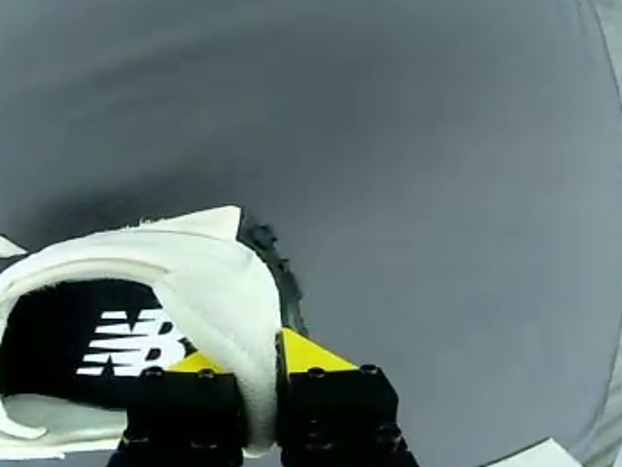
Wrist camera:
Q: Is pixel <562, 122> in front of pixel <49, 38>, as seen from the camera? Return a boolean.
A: False
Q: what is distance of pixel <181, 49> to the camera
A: 302 millimetres
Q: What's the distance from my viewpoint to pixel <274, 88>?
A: 314 millimetres
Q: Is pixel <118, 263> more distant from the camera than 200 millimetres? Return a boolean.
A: False
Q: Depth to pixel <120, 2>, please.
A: 289 millimetres
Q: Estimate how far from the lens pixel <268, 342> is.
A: 108 millimetres
